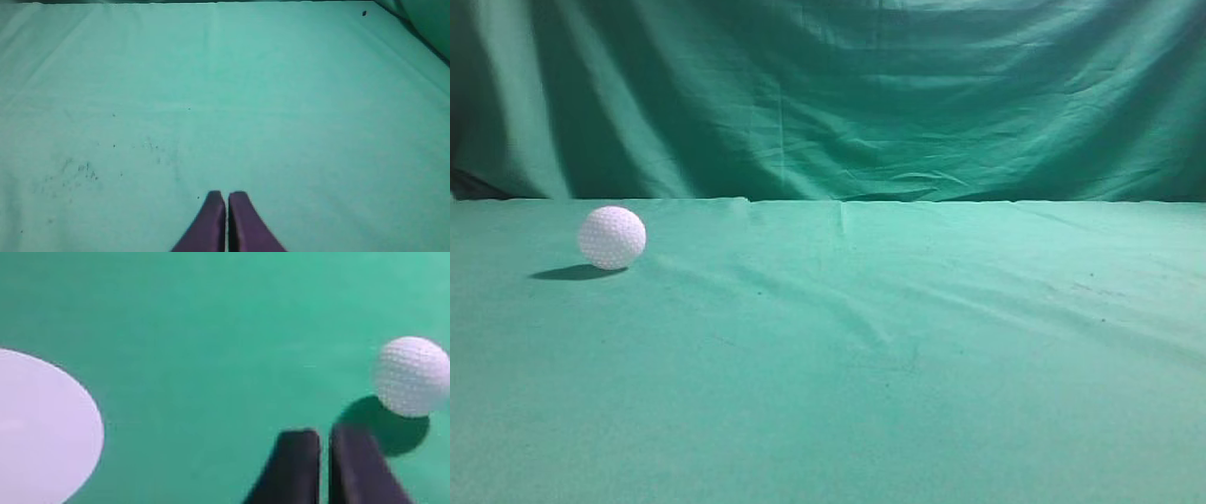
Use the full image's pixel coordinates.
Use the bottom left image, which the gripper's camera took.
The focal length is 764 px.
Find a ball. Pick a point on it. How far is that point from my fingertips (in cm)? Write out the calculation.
Where the fingertips would meet: pixel (331, 484), depth ≈ 12.0 cm
Ball: pixel (415, 375), depth ≈ 36.8 cm
Ahead = object depth − fingertip depth = 36.8 − 12.0 = 24.8 cm
Right of the fingertips ≈ 4.5 cm
Down from the fingertips ≈ 1.3 cm
Total distance = √(ahead² + right² + down²) = √(24.8² + 4.5² + 1.3²) = 25.2 cm
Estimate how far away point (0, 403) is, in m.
0.357
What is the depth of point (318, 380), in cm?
40.8
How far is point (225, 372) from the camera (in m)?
0.407
